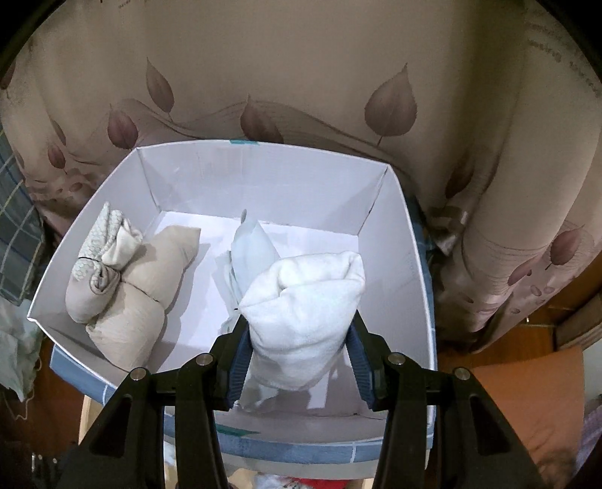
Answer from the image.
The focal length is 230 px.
The distance between the lens and the point at (324, 100) is 199 millimeters.
Of the point at (226, 181) and the point at (329, 453), the more remote from the camera is the point at (226, 181).
distance from the point at (362, 347) to the point at (324, 100) is roughly 225 millimeters
